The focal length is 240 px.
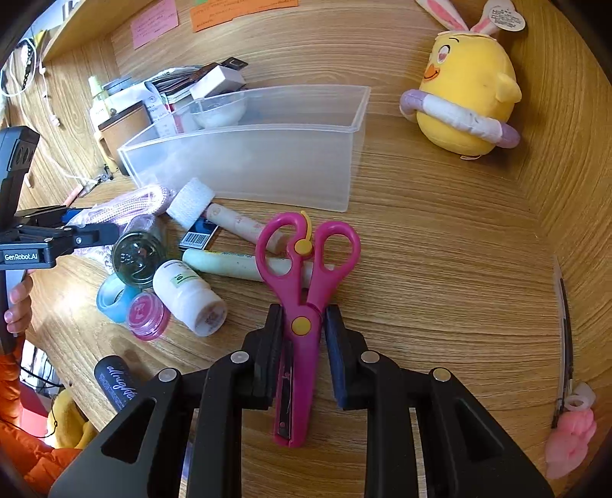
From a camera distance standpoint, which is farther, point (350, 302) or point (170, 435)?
point (350, 302)

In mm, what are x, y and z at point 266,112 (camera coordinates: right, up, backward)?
(-48, 191, -277)

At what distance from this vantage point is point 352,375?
0.070m

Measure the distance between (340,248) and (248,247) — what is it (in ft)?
0.222

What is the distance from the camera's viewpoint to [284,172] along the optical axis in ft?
0.561

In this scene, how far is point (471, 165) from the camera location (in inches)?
8.78

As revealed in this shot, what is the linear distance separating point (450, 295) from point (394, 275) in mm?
41

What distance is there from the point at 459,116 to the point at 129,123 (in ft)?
1.426

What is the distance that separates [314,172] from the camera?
163 millimetres

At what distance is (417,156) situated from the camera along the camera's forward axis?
0.239 metres

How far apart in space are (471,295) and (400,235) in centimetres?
6.8

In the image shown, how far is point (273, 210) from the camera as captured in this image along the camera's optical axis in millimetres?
198

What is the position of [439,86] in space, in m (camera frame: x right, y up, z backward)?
(0.149, 0.182, -0.174)

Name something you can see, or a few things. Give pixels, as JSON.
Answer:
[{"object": "clear bin", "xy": [267, 161]}]

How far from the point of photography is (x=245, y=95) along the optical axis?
26.1cm

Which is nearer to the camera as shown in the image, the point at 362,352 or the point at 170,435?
the point at 170,435

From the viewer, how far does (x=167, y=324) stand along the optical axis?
0.135 m

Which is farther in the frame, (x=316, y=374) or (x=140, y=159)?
(x=140, y=159)
